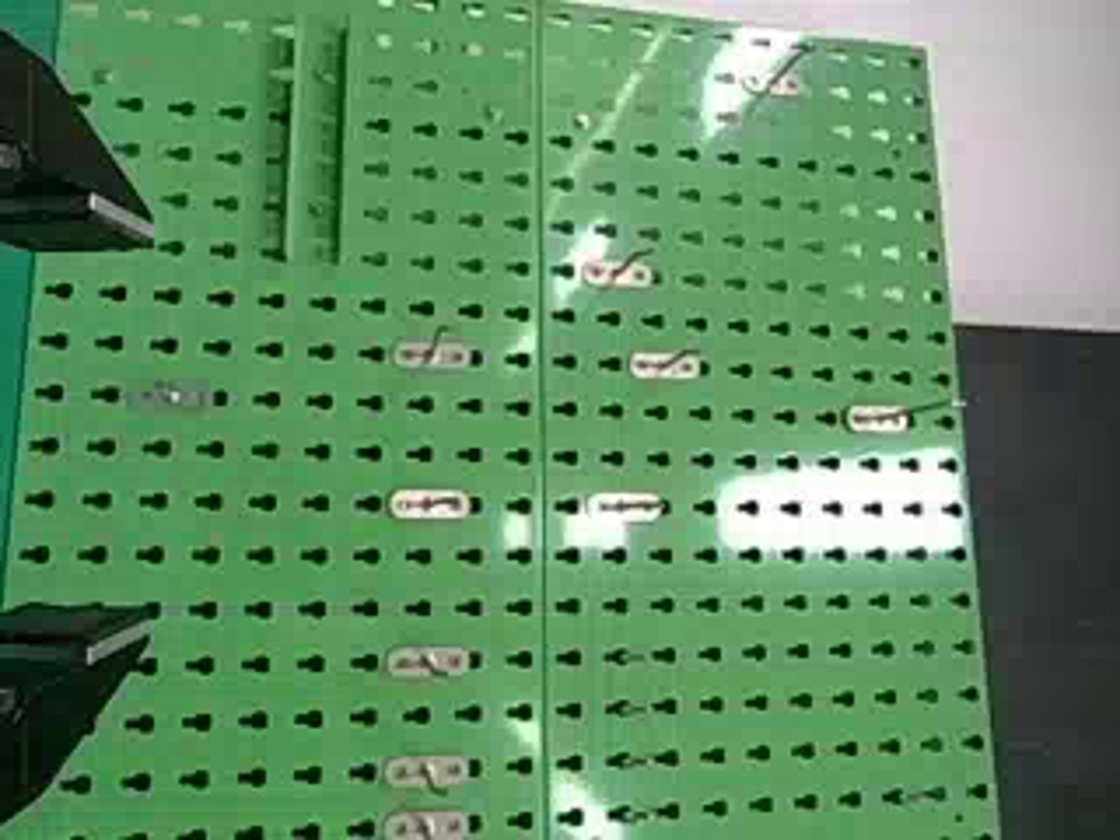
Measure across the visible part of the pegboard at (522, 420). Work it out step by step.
Real span ≈ 109.5 cm
Edge pixels: (22, 420), (957, 420)
Apparent span = 957 - 22 = 935 px
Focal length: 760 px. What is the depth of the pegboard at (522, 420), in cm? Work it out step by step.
Depth = focal length · real span / apparent span = 760 · 109.5 / 935 = 89.0 cm
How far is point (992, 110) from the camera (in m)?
1.21
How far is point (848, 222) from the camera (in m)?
0.97
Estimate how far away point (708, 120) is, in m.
0.96
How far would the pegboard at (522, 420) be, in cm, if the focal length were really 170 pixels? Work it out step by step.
Depth = focal length · real span / apparent span = 170 · 109.5 / 935 = 19.9 cm
